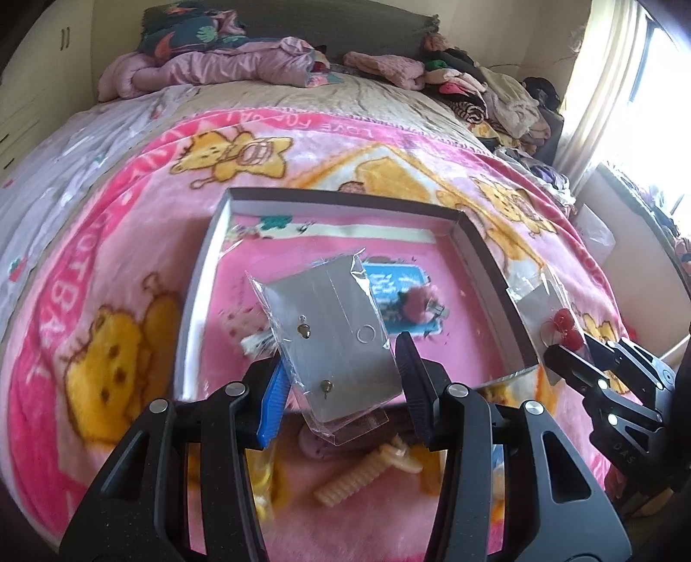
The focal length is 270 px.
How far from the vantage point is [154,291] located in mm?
205

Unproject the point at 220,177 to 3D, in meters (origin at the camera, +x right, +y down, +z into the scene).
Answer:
(-0.181, -0.143, 0.339)

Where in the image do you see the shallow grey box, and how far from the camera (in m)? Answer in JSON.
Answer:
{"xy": [346, 200], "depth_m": 0.304}

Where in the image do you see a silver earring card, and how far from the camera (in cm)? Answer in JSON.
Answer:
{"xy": [333, 342], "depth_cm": 9.6}

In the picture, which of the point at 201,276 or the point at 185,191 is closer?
the point at 201,276

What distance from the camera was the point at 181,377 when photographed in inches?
5.51

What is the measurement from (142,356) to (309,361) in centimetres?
17.5

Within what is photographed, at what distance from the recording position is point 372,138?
1.770 ft

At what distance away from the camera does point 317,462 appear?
15.5 cm

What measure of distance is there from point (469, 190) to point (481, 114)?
122.2cm

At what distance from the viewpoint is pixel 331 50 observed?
1.310 m

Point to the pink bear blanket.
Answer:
(108, 260)

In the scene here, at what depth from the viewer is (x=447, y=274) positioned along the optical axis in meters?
0.298

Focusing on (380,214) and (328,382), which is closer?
(328,382)

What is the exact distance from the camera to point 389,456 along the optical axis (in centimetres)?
14.7

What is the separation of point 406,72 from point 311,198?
1.401m

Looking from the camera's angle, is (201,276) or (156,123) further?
(156,123)

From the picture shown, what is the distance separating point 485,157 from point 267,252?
27.55 inches

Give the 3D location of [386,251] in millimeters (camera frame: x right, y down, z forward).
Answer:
(48, -27, 301)

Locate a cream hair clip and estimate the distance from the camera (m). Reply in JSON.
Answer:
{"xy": [367, 476], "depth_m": 0.142}

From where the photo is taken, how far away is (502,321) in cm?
25.0
